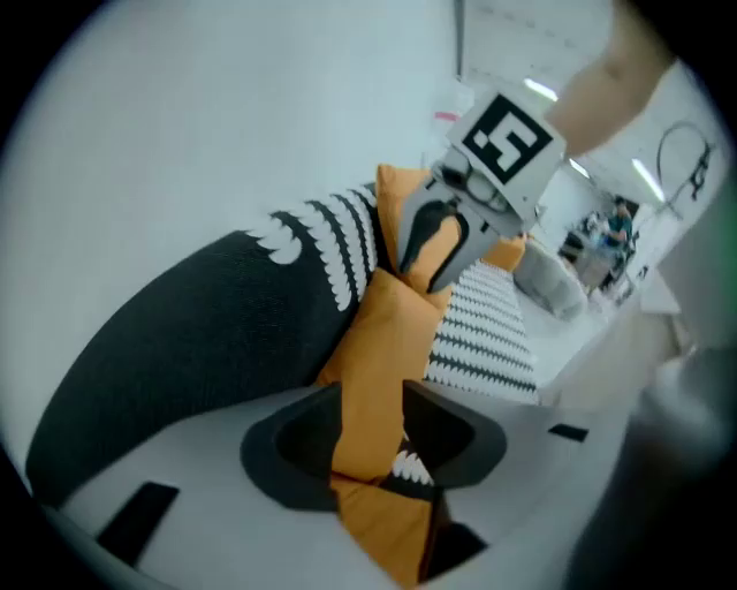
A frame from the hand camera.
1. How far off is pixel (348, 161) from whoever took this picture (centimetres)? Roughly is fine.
31 cm.
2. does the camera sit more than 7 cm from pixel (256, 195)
Yes.
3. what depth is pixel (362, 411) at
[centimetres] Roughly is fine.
21 cm.
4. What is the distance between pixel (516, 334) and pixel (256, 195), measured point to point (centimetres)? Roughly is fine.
71 cm.
